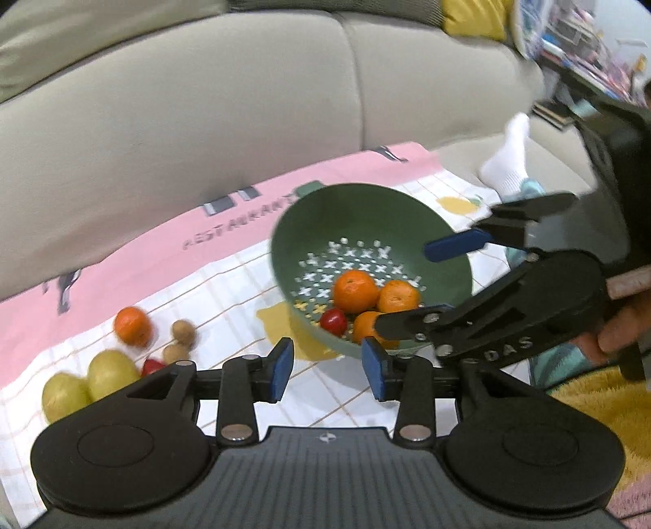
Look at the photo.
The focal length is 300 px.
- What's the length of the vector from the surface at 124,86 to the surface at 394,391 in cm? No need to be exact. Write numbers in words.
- Forty-five centimetres
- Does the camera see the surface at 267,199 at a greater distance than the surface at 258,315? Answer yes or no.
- Yes
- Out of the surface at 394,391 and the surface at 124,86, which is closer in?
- The surface at 394,391
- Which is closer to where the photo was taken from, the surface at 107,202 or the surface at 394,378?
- The surface at 394,378
